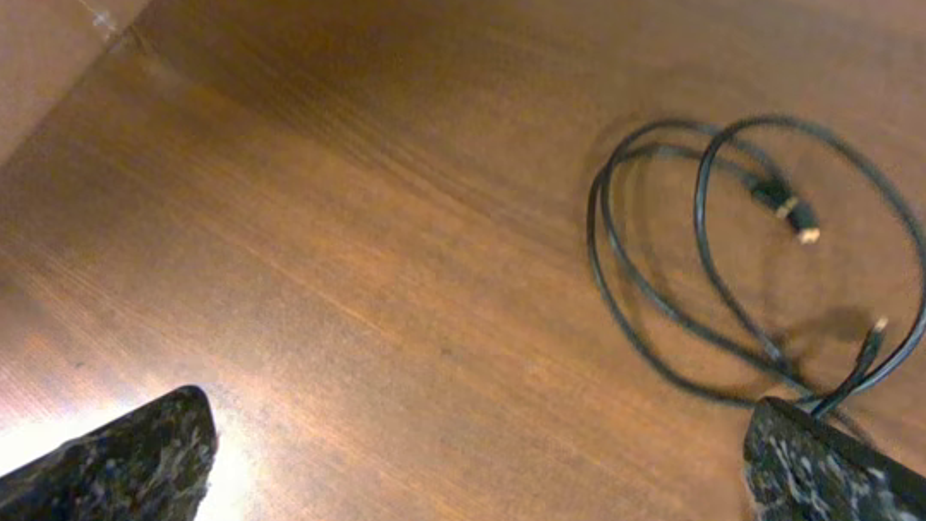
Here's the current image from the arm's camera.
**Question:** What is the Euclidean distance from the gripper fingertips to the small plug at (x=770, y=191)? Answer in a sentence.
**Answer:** From the end effector fingertips to the small plug at (x=770, y=191) it is 34.3 cm.

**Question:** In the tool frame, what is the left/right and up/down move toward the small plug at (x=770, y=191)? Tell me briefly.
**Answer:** Move 18.9 cm right and 7.2 cm down.

